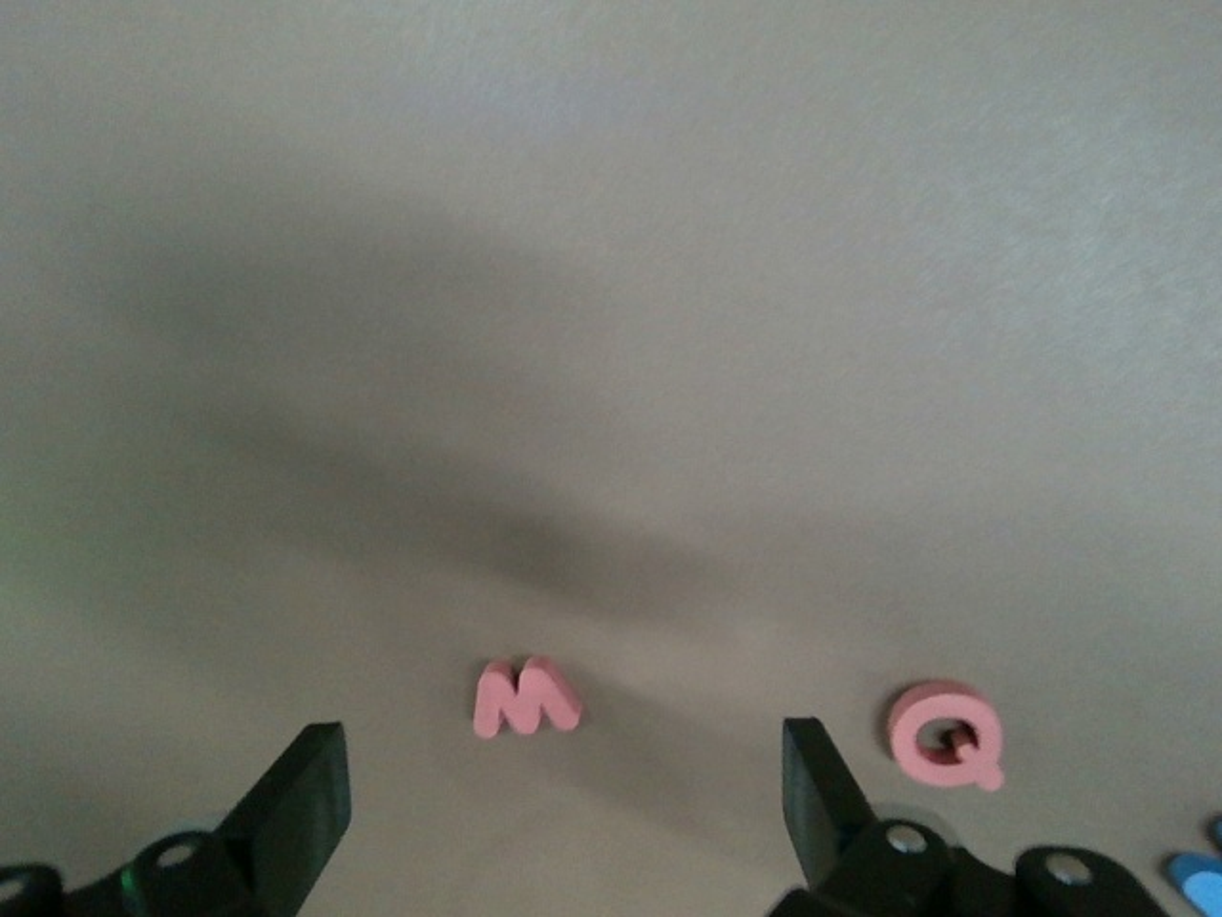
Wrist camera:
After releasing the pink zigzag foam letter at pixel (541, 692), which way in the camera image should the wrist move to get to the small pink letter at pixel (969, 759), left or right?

Right.

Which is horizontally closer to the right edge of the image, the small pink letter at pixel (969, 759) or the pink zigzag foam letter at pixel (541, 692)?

The small pink letter.

